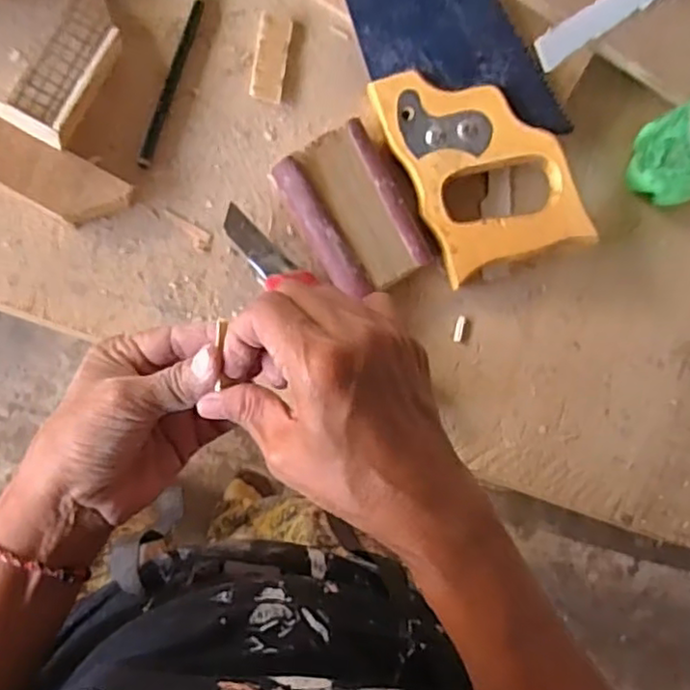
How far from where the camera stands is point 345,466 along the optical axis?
24.9cm

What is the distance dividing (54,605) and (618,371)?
16.20 inches

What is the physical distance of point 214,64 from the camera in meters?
0.464

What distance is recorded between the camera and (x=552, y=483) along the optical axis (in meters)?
0.487

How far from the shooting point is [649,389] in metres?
0.516

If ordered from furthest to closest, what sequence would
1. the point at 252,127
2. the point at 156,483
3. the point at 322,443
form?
the point at 252,127
the point at 156,483
the point at 322,443

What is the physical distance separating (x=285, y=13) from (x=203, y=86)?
7.2cm

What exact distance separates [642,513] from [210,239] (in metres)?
0.367

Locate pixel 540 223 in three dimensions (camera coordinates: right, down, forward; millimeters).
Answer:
(123, -73, 469)

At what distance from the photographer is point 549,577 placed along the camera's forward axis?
4.349 ft

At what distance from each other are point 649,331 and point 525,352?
0.099m

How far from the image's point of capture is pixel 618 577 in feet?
4.537

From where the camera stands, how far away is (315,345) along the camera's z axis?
24.8 centimetres

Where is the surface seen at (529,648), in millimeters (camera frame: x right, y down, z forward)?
(75, 126, 268)

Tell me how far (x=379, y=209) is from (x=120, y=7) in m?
0.209

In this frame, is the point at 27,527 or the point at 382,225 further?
the point at 382,225

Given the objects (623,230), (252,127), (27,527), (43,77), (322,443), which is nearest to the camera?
(322,443)

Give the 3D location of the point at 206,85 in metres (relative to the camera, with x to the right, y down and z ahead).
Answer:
(-0.093, -0.162, 0.461)

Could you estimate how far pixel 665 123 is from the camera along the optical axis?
1.581ft

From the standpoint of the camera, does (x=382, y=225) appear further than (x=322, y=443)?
Yes

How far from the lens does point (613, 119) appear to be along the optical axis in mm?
534

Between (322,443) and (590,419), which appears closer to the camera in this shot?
(322,443)

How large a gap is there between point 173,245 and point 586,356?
0.299 m
